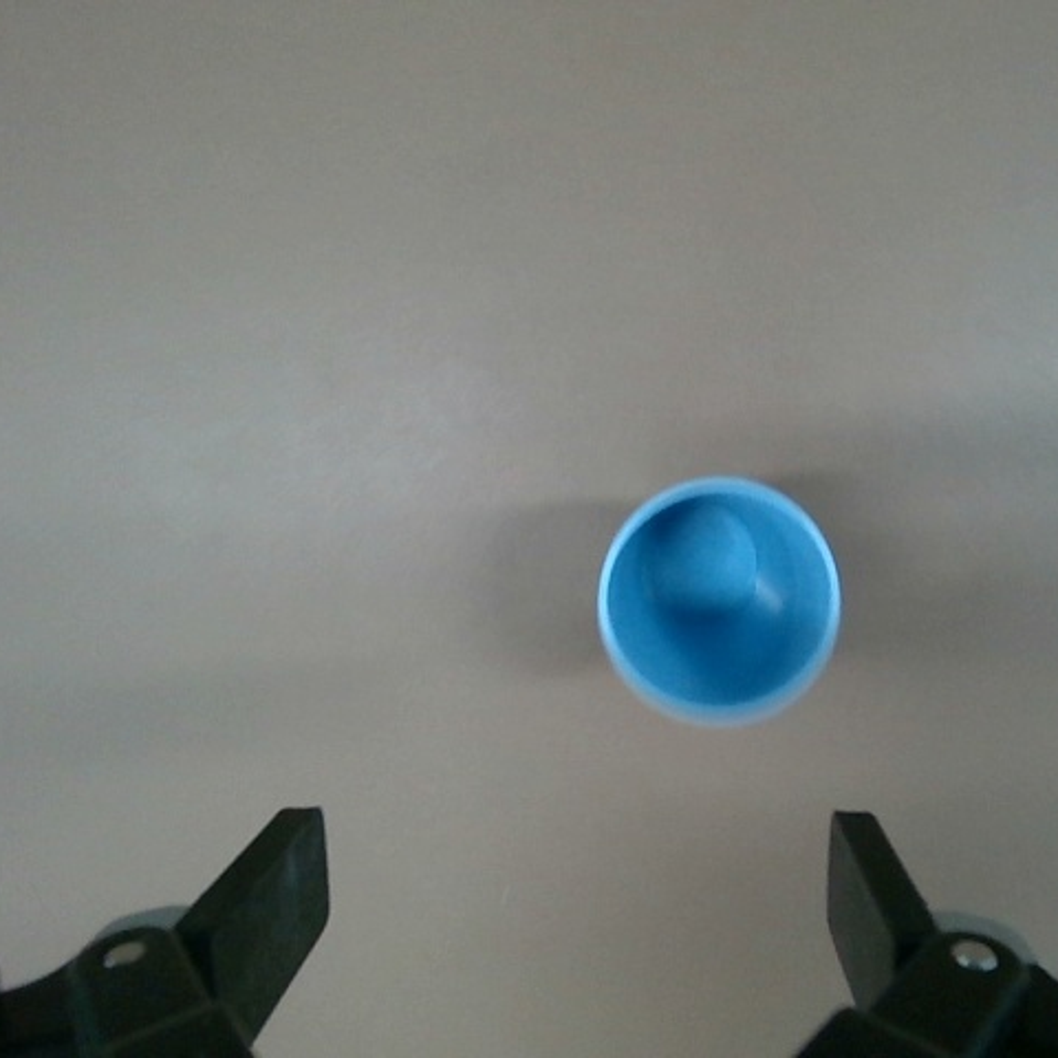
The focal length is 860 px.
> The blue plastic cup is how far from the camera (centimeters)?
38.4 centimetres
